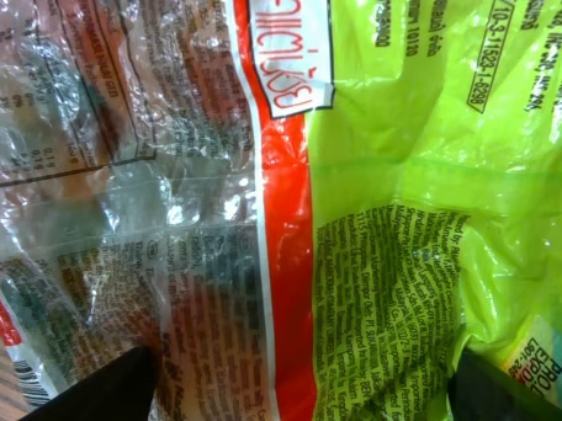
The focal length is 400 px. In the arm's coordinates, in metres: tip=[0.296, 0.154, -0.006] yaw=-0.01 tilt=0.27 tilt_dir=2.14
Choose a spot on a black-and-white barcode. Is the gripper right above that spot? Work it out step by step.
Black-and-white barcode: pixel (30, 387)
Spot straight below the gripper: (301, 366)
Gap right in the picture ≈ -0.063 m
Gap up in the picture ≈ -0.005 m
Picture right, in the arm's axes = (cos(yaw), sin(yaw)) = (cos(-0.01), sin(-0.01)) = (1.000, -0.010)
Picture up, in the arm's axes = (-sin(yaw), cos(yaw)) = (0.010, 1.000)
Move = gap right · picture right + gap up · picture up = -0.063 · (1.000, -0.010) + (-0.005) · (0.010, 1.000) = (-0.063, -0.004) m
Goal = tip + move = (0.296, 0.154) + (-0.063, -0.004) = (0.233, 0.150) m
Distance to move = √((-0.063)² + (-0.004)²) = 0.063 m
Lined up (within 0.02 m)? 0.063 ≥ 0.02, so no
